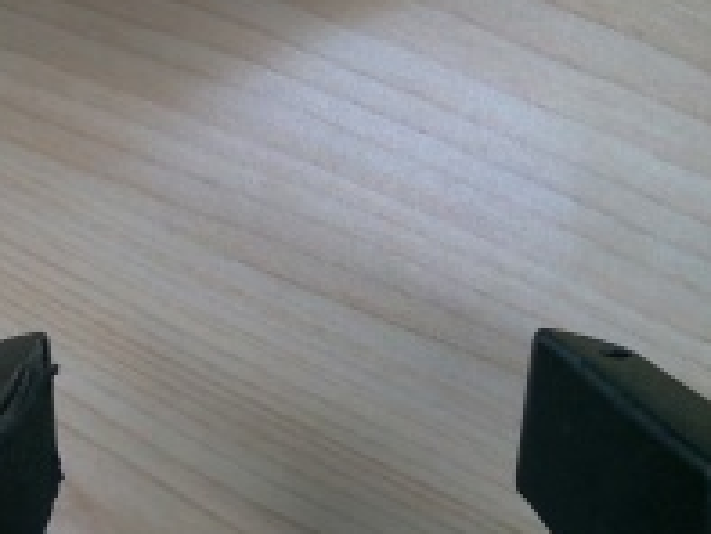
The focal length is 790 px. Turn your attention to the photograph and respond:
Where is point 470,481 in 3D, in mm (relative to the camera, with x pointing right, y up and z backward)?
(21, -40, -148)

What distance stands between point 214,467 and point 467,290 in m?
0.059

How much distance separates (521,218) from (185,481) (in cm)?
8.2

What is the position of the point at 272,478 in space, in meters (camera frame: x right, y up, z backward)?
(-0.015, -0.039, -0.142)

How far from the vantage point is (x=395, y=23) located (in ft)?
0.551

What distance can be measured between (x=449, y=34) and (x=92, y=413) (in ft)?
0.343

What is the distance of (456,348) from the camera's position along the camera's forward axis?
15.4 centimetres

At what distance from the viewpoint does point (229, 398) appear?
0.144 m

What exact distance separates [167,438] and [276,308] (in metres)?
0.032

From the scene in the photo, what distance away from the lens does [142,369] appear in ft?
0.469

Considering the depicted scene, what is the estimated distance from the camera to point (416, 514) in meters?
0.145

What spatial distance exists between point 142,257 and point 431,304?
0.184ft

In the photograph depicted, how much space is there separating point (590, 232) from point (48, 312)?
106mm

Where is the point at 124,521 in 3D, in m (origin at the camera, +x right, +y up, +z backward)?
(-0.042, -0.046, -0.136)

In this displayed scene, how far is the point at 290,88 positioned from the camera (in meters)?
0.161

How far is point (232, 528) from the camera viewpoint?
0.139 metres

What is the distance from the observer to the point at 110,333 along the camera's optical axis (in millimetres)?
144

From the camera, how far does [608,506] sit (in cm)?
8.6
